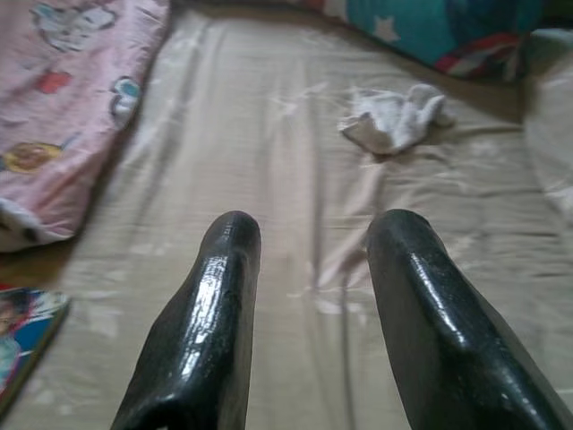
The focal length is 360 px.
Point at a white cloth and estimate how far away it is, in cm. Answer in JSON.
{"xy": [389, 121], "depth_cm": 59.2}
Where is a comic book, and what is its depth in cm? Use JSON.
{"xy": [32, 313], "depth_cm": 37.6}
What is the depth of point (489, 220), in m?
0.489
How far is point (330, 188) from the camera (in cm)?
51.8
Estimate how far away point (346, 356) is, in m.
0.362
